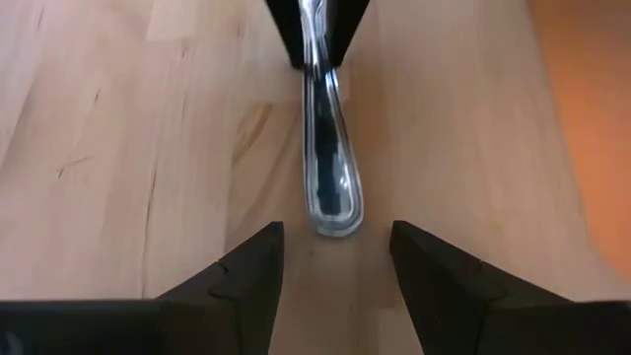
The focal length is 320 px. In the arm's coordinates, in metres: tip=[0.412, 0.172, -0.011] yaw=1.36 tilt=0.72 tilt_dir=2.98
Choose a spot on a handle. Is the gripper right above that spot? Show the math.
Handle: at (331, 176)
Spot straight below the gripper: (343, 233)
Offset right in the picture ≈ -0.003 m
Offset up in the picture ≈ 0.021 m
Picture right, in the arm's axes = (cos(yaw), sin(yaw)) = (cos(1.36), sin(1.36)) = (0.209, 0.978)
Picture up, in the arm's axes = (-sin(yaw), cos(yaw)) = (-0.978, 0.209)
Move = offset right × picture right + offset up × picture up = -0.003 × (0.209, 0.978) + 0.021 × (-0.978, 0.209) = (-0.021, 0.001) m
New position = tip + move = (0.412, 0.172) + (-0.021, 0.001) = (0.391, 0.173) m
Distance to move = √((-0.021)² + 0.001²) = 0.021 m
Lined up (within 0.02 m)? 0.021 ≥ 0.02, so no
